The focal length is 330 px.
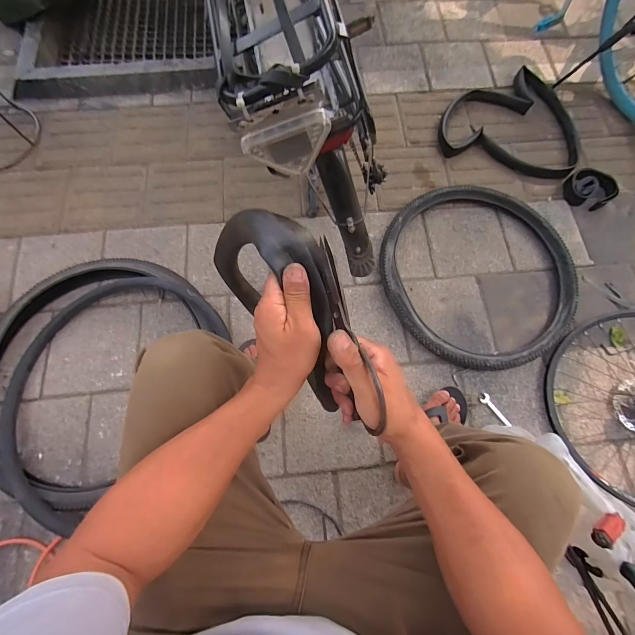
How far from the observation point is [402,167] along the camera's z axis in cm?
111.4

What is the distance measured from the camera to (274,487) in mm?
825

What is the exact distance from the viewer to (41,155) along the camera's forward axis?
1.058 meters

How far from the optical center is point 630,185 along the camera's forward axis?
112.5cm

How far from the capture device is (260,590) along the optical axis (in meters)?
0.376

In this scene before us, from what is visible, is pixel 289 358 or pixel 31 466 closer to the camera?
pixel 289 358

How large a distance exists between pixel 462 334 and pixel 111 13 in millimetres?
1780

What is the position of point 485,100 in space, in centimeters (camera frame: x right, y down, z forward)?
(58.5, -75.7, 115.8)

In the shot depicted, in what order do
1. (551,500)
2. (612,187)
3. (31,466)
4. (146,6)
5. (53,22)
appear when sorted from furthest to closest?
(146,6)
(53,22)
(612,187)
(31,466)
(551,500)

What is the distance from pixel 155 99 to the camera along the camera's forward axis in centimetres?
114.7

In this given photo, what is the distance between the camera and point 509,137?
1.161 metres

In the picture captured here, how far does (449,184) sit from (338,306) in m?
0.952

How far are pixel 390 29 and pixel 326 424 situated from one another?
147.3 cm

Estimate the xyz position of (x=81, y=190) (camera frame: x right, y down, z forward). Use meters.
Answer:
(-0.739, -0.397, 1.039)

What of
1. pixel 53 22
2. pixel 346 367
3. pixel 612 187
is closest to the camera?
pixel 346 367

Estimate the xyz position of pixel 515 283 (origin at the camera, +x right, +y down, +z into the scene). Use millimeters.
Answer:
(615, -104, 1033)

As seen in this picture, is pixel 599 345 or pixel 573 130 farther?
pixel 573 130

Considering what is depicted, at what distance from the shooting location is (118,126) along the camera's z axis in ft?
3.620

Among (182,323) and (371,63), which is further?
(371,63)

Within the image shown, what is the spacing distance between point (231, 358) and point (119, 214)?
2.814 ft

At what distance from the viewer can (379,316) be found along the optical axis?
96.1cm

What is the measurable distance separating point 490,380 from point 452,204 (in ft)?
1.837

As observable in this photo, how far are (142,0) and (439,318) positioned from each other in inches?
66.70
